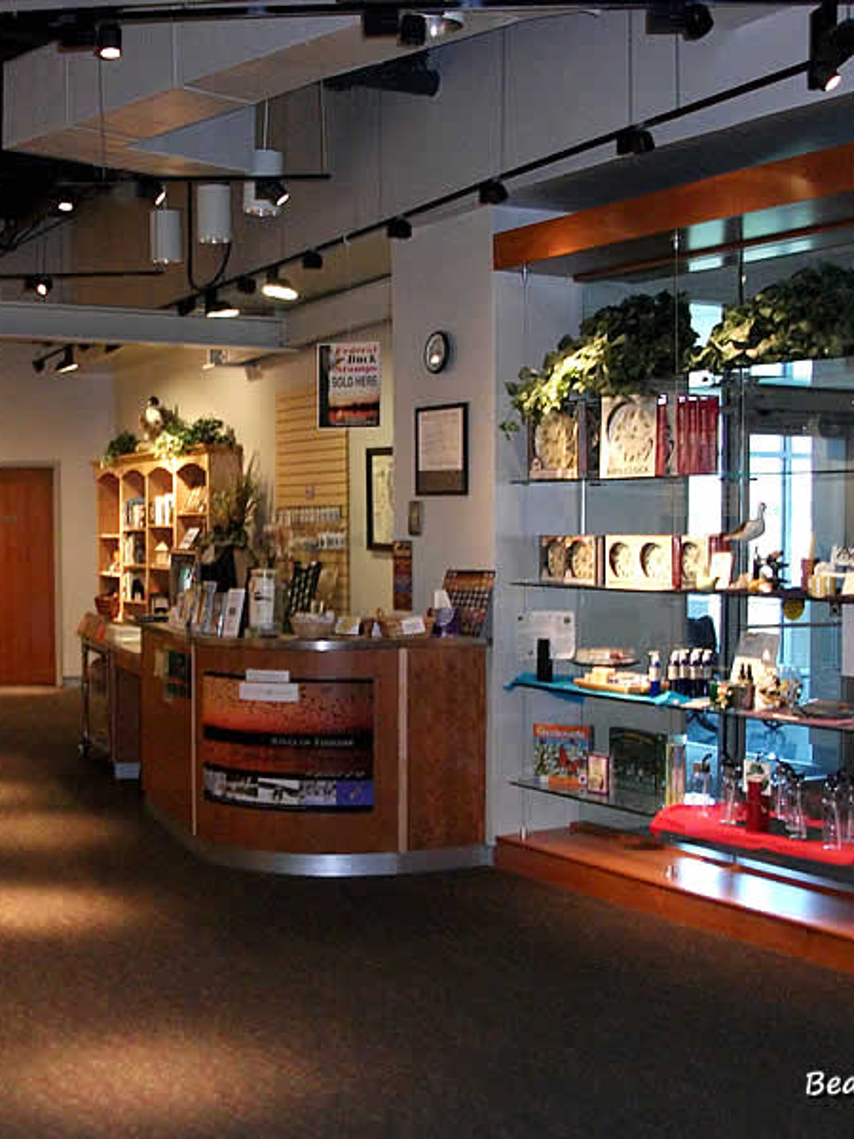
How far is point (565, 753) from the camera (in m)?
7.195
